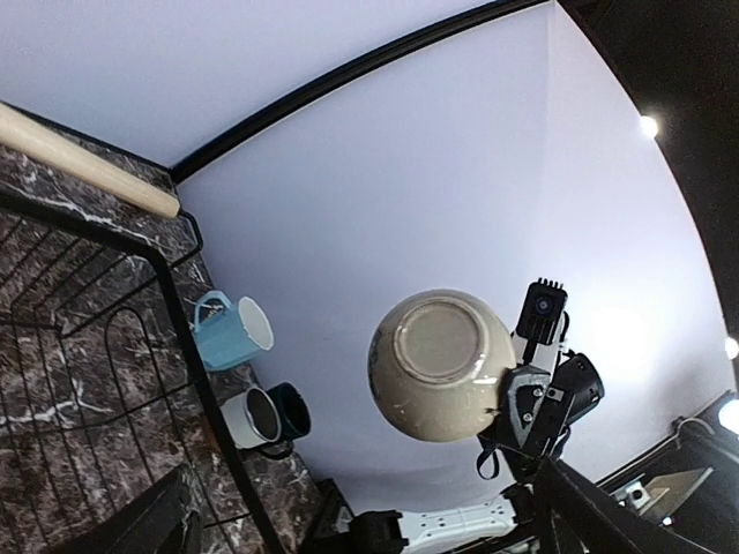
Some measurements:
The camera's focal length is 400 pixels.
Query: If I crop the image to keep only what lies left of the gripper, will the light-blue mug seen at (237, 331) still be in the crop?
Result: Yes
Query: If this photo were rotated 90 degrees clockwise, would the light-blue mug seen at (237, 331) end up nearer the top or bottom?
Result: Top
